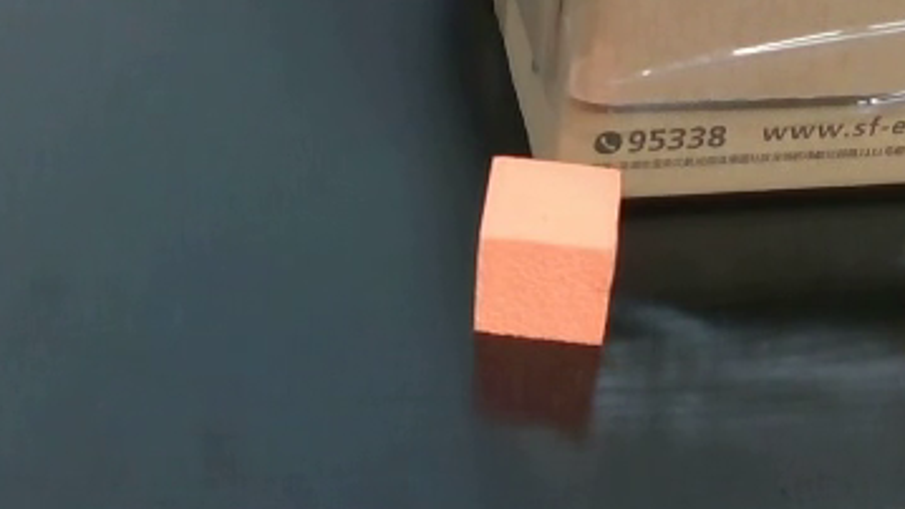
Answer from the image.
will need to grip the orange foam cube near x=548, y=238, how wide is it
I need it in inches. 1.4
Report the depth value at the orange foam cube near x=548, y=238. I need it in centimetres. 41.5
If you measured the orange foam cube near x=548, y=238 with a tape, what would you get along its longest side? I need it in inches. 2.0
